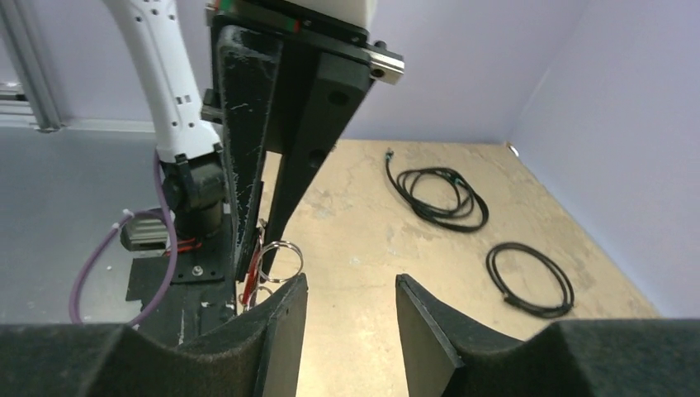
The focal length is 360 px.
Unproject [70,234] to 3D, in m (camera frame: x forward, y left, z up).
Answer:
(0.487, 0.394, -0.043)

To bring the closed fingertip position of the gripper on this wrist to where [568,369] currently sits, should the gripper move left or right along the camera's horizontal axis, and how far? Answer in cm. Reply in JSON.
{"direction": "right", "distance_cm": 2.3}

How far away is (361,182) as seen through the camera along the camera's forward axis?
716 millimetres

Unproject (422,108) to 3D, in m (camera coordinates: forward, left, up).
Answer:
(0.848, -0.155, 0.223)

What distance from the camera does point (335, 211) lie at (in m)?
0.639

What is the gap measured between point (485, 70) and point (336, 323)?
0.664 meters

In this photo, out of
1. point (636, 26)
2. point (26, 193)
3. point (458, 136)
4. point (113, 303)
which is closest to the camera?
point (113, 303)

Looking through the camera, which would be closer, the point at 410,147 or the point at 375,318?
the point at 375,318

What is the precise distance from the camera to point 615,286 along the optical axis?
65.3cm

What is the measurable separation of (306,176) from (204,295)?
1.227ft

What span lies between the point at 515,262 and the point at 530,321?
11.7 centimetres

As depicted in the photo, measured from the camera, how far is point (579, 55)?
79.6 cm

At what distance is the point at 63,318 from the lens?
40.7 cm

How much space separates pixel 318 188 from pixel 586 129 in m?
0.604

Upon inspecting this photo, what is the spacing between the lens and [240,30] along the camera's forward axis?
0.126m

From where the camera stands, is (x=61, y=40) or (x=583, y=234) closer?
(x=61, y=40)

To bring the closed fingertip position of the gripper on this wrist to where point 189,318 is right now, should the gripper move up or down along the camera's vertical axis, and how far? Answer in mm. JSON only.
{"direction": "down", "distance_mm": 116}

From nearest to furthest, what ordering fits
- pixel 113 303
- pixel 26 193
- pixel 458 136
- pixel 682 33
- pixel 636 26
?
pixel 113 303, pixel 26 193, pixel 682 33, pixel 636 26, pixel 458 136

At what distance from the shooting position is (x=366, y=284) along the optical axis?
538mm

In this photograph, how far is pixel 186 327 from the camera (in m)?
0.432

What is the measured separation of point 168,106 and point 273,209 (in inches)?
12.08

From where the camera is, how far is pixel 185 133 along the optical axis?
418 mm

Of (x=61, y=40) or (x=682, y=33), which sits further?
(x=682, y=33)

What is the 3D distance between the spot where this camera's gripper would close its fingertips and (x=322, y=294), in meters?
0.381

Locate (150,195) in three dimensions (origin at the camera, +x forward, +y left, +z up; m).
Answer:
(0.570, 0.330, 0.013)

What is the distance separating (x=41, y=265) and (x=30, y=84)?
12.96 inches

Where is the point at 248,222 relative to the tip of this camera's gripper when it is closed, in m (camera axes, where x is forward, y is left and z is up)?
(0.024, 0.050, 0.017)
